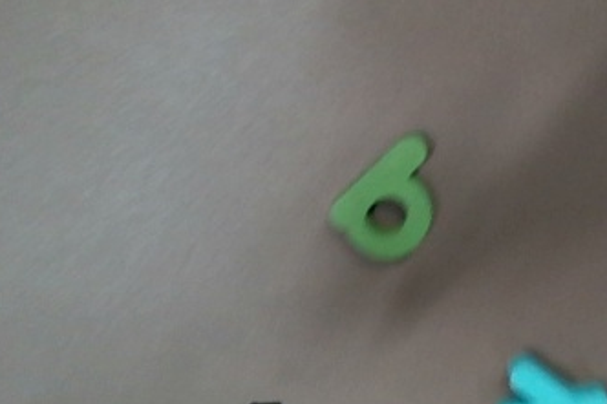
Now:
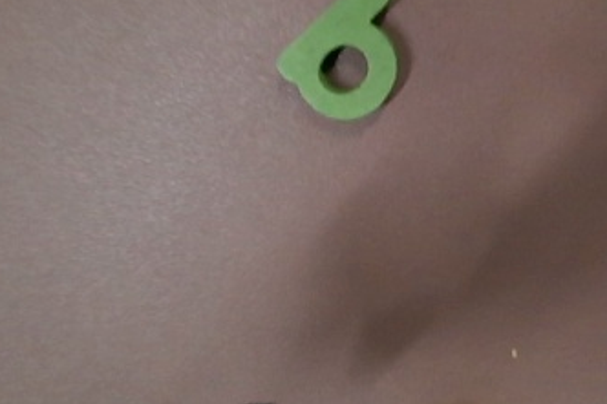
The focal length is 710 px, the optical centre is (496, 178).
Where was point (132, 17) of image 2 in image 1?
[205, 175]
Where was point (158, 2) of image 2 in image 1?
[227, 163]
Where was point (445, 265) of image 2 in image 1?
[470, 372]
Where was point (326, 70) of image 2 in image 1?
[371, 217]
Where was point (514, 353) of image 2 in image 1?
out of view
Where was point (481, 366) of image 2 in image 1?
out of view
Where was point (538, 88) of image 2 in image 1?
[548, 225]
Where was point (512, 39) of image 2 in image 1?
[526, 186]
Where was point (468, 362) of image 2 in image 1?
out of view
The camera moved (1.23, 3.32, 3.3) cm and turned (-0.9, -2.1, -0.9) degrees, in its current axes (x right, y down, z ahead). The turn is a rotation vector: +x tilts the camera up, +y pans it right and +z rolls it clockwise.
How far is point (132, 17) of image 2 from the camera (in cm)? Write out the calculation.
Same point in image 1: (205, 175)
Lens distortion: small
Corrected for the turn = (205, 175) rotated by (0.9, 2.1, 0.9) degrees = (235, 160)
Parallax in y = 160 - 17 = 143 px
Pixels from centre = 160 - 178 = -18 px
Depth = (focal length * move down - pixels from centre * move ahead) / parallax = (710 * 3.32 - (-18) * 3.3) / 143 = (2357.2 - (-59.4)) / 143 = 2416.6 / 143 = 16.9 cm
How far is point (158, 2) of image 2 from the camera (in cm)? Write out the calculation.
Same point in image 1: (227, 163)
Lens distortion: small
Corrected for the turn = (227, 163) rotated by (0.9, 2.1, 0.9) degrees = (257, 148)
Parallax in y = 148 - 2 = 146 px
Pixels from centre = 148 - 178 = -30 px
Depth = (focal length * move down - pixels from centre * move ahead) / parallax = (710 * 3.32 - (-30) * 3.3) / 146 = (2357.2 - (-99)) / 146 = 2456.2 / 146 = 16.8 cm
